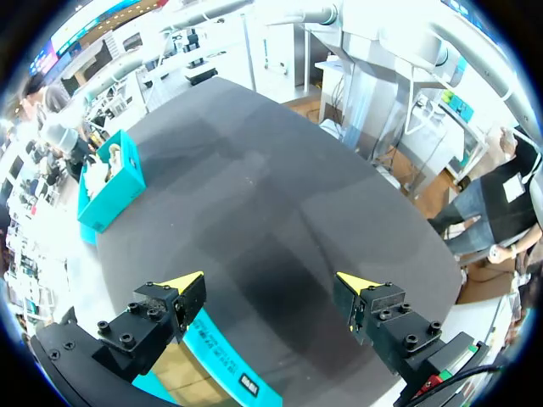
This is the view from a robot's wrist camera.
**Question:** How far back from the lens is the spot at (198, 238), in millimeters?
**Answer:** roughly 447 mm

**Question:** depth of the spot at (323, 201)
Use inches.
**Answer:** roughly 18.4 in

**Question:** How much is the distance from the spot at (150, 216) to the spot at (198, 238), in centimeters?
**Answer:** roughly 20.7 cm

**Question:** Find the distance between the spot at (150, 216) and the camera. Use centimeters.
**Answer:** roughly 49.0 cm

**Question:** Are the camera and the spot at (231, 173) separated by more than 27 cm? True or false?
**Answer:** true

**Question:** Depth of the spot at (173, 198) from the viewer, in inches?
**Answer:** roughly 20.1 in

